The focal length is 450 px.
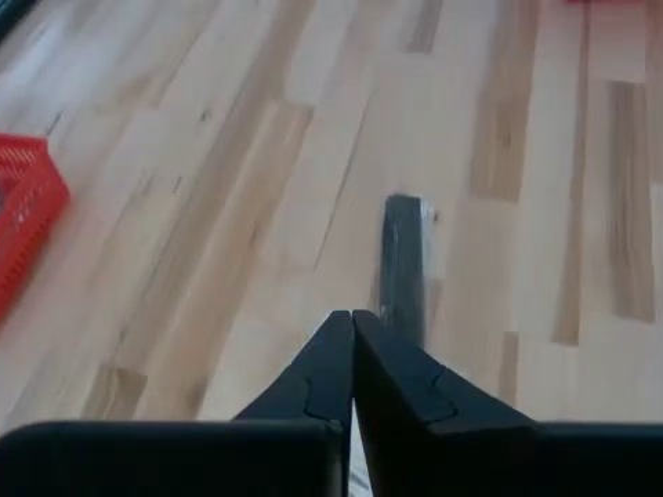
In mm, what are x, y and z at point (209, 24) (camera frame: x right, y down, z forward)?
(-133, -244, 482)

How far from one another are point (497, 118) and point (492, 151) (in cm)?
3.6

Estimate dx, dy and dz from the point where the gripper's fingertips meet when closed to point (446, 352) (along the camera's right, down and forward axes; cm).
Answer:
(6.8, 4.7, 18.0)

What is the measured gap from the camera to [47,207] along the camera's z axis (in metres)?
0.358

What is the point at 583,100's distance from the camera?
14.86 inches

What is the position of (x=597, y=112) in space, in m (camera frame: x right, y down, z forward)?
(0.216, -0.111, 0.370)

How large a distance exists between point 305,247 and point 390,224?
0.066 m

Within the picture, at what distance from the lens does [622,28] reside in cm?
41.3

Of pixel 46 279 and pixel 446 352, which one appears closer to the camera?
pixel 446 352

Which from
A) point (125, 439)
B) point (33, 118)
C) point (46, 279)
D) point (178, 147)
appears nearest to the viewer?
point (125, 439)

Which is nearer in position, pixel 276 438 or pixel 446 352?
pixel 276 438

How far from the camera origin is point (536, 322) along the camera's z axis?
0.294 m

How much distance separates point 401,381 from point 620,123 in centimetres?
38.5

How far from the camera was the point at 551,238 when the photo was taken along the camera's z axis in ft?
1.053

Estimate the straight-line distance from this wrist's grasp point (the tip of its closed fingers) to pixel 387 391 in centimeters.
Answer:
3.7

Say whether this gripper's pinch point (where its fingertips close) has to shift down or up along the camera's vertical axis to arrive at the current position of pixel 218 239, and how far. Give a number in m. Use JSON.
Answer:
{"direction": "up", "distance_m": 0.027}

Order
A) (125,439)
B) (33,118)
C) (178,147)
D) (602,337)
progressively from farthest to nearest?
(33,118) → (178,147) → (602,337) → (125,439)

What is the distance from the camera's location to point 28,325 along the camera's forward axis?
329 millimetres

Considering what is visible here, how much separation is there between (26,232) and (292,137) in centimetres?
22.7

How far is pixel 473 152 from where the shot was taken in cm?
36.3

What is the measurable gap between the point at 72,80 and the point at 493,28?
16.93 inches

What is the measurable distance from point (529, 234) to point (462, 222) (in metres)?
0.047

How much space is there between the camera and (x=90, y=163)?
15.81 inches

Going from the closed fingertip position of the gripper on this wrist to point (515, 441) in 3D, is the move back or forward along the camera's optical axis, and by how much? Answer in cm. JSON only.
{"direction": "back", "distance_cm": 7.2}

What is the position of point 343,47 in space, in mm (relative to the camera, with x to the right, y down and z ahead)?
(11, -197, 441)

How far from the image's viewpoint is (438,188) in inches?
13.81
